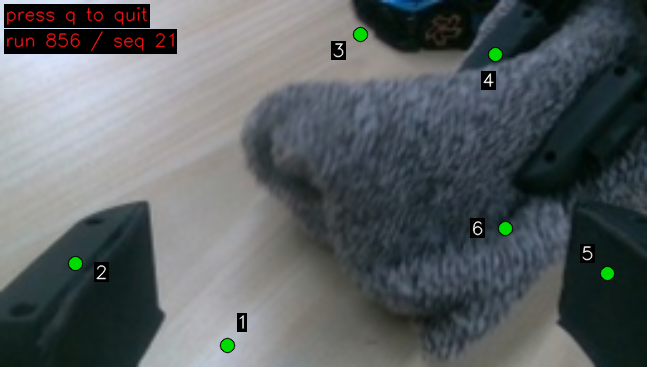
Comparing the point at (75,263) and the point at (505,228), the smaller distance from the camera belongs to the point at (75,263).
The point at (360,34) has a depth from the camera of 256 mm.
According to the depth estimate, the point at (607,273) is 81 mm from the camera.
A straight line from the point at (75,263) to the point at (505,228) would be 108 mm long.
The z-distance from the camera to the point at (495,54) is 161 mm.
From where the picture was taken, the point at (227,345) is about 152 mm away.
